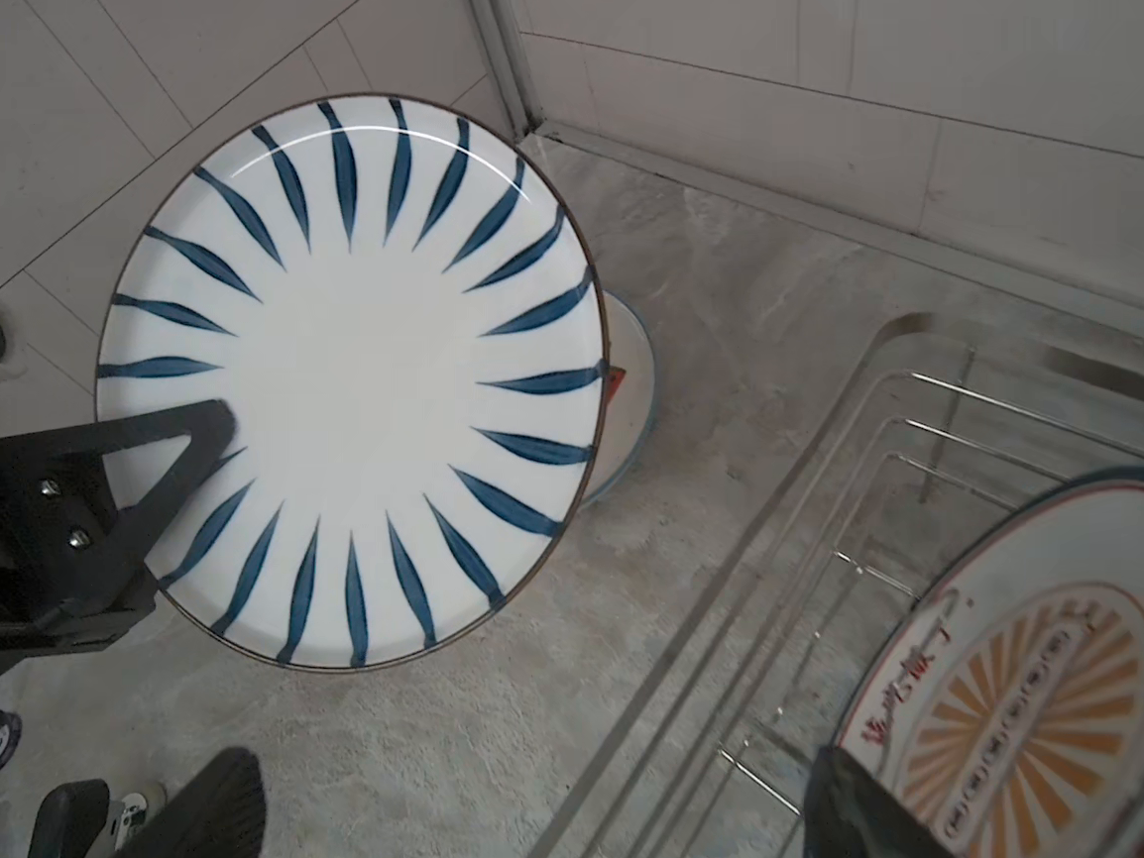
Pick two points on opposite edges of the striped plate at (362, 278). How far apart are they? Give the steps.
Actual size ~ 20.0 cm
Edges: (269, 118), (446, 639)
Size in the image = sqrt((446 - 269)**2 + (639 - 118)**2) = 550 px
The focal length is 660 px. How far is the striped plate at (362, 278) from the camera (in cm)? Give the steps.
Depth = focal length * actual size / size in the image = 660 * 20.0 / 550 = 24.0 cm
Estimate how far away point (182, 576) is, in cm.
25.5
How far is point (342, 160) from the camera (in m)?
0.26
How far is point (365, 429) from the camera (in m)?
0.26
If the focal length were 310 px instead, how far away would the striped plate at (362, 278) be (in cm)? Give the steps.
Depth = focal length * actual size / size in the image = 310 * 20.0 / 550 = 11.3 cm
